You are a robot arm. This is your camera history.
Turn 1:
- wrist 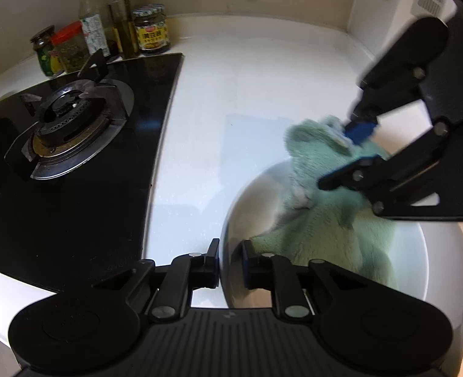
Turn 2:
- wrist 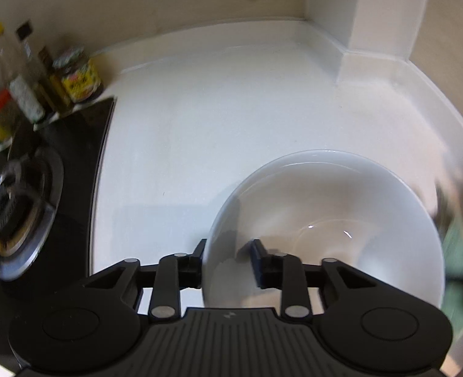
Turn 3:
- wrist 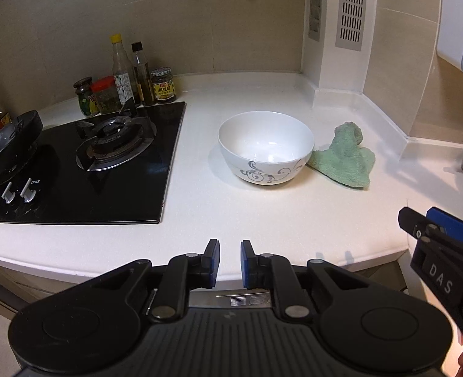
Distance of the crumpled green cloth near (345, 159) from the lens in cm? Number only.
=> 35.5
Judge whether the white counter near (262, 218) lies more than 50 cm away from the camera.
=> no
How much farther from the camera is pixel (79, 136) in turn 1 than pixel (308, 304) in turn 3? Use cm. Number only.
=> 17.7
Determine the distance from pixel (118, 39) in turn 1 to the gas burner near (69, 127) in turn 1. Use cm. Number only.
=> 23.3
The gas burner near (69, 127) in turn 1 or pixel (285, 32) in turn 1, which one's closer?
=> gas burner near (69, 127) in turn 1
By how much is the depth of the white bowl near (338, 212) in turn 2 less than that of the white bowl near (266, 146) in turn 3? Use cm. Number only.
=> 24.9
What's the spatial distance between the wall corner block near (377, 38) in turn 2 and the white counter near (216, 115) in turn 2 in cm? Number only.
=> 28.4
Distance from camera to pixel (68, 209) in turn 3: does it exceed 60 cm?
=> no
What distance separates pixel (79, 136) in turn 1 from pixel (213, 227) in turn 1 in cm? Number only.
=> 20.8
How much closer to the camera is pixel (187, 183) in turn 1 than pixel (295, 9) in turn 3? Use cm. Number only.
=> 26.3
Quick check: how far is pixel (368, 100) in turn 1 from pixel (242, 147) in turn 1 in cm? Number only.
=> 14.9
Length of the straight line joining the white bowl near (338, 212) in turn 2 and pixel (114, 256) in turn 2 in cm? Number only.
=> 19.8
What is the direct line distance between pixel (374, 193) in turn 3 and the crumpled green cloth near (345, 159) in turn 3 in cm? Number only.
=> 8.3
